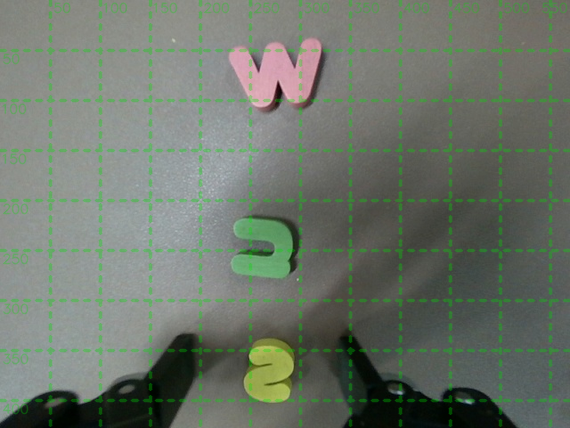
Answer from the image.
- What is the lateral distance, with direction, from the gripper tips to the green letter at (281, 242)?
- right: 0.8 centimeters
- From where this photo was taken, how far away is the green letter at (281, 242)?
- roughly 13.7 centimeters
